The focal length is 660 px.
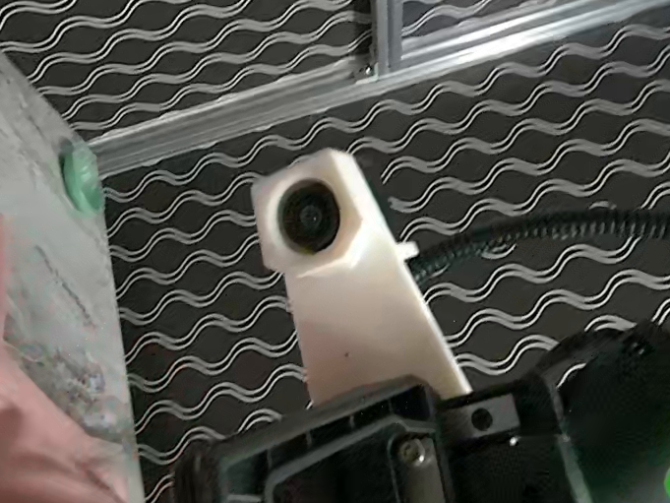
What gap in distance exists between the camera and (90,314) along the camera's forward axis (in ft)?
2.19

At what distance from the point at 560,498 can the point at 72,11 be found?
25.66 inches

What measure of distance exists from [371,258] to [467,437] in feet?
0.18

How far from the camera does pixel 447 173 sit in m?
0.83

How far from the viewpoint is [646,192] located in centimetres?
79.9

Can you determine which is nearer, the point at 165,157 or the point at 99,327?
the point at 99,327

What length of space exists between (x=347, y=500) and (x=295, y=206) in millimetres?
86

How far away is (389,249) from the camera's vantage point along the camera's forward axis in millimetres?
197

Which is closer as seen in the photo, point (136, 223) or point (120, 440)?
point (120, 440)

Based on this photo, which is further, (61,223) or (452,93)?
(452,93)

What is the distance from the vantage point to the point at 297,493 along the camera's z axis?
0.467 feet

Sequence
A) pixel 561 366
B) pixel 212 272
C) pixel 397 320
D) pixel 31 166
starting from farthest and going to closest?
pixel 212 272, pixel 31 166, pixel 561 366, pixel 397 320

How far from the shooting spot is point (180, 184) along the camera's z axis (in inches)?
33.86

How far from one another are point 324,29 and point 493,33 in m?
0.21

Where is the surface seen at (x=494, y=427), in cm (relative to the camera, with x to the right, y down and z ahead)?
(4.3, 4.5, 18.1)

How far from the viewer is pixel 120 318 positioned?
0.81m

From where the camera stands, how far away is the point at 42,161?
0.65m

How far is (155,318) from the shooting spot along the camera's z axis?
799 mm

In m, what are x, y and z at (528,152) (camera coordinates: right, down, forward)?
(0.231, -0.111, 0.827)

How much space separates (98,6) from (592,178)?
22.89 inches

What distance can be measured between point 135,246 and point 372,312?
2.284 feet

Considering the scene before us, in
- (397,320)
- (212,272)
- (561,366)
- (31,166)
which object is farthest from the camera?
(212,272)

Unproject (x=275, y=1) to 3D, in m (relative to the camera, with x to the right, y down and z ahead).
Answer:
(-0.069, -0.258, 0.742)
